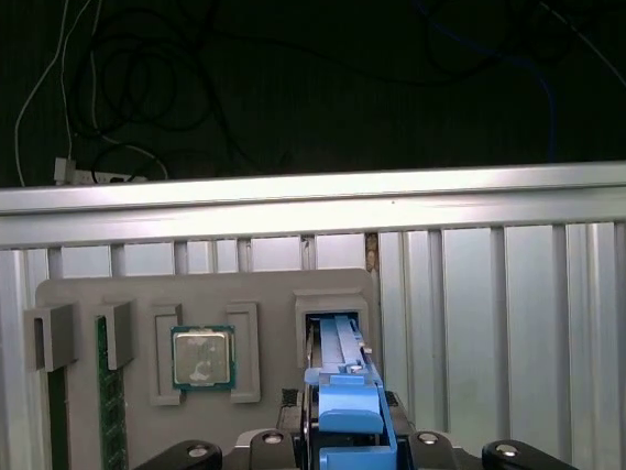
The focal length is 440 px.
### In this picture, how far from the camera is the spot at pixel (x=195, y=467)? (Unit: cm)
Estimated at 9.5 centimeters.

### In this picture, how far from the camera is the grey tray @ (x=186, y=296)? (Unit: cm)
Estimated at 26.3 centimeters.

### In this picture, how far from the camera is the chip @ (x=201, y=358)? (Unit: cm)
Estimated at 25.3 centimeters.

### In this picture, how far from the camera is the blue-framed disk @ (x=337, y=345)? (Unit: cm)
Estimated at 18.4 centimeters.

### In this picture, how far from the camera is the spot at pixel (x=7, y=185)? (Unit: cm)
Estimated at 110.9 centimeters.

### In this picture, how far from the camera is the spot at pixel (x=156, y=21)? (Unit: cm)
Estimated at 109.9 centimeters.

